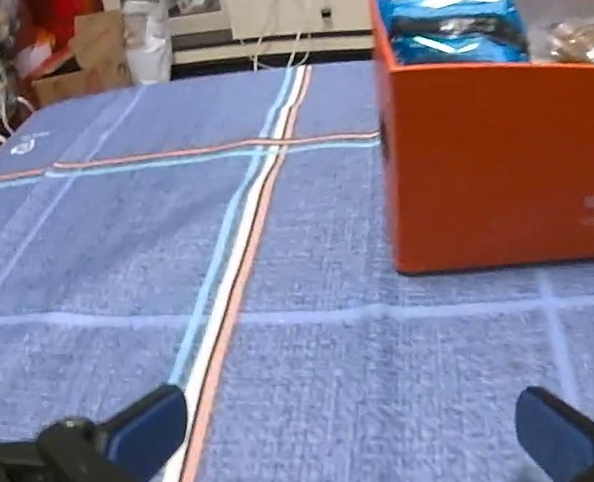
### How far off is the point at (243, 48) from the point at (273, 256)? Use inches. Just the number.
54.1

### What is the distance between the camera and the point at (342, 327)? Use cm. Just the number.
23.5

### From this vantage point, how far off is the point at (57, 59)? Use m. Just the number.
1.407

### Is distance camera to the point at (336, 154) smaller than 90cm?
yep

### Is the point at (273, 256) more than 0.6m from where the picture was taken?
nope

